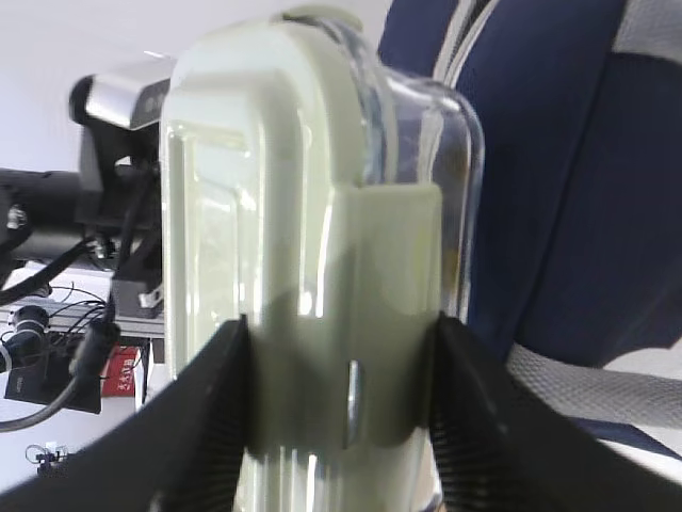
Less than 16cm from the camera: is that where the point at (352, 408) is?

Yes

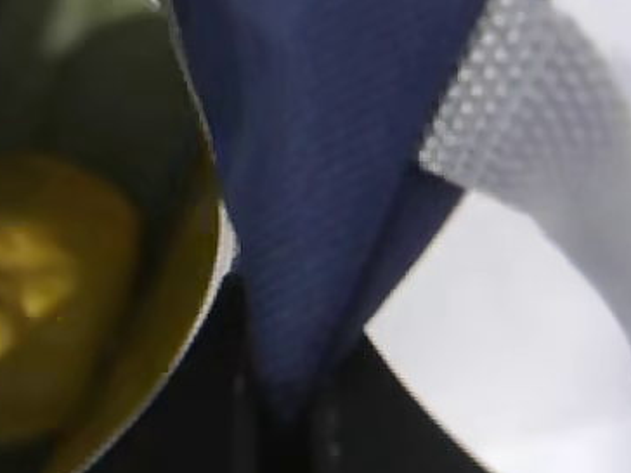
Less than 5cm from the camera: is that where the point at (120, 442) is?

No

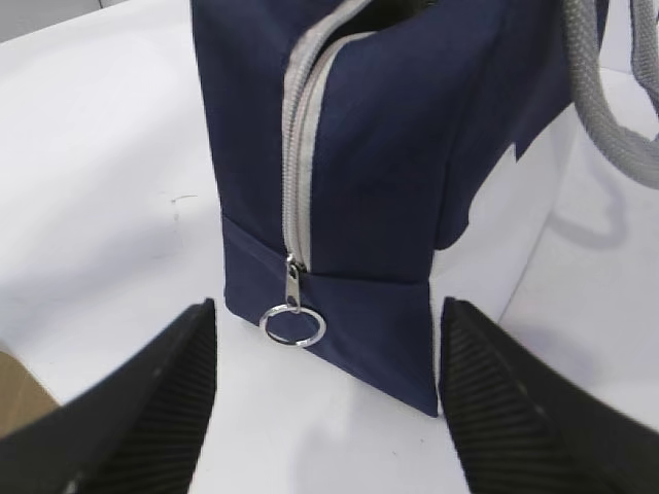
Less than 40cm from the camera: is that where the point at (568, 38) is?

Yes

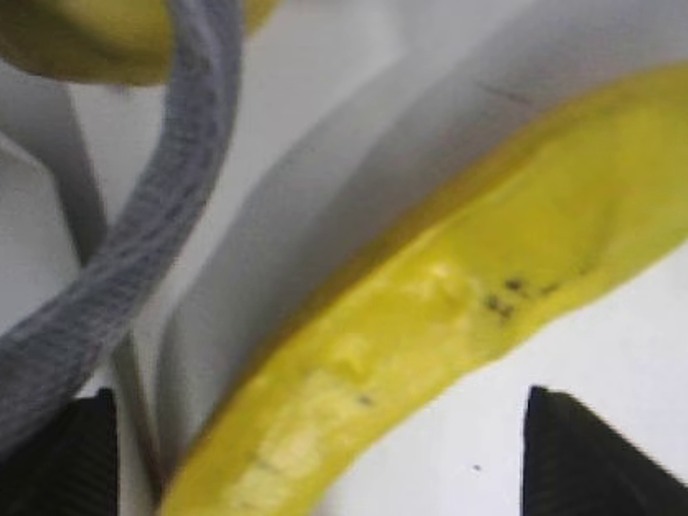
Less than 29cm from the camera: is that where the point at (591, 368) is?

Yes

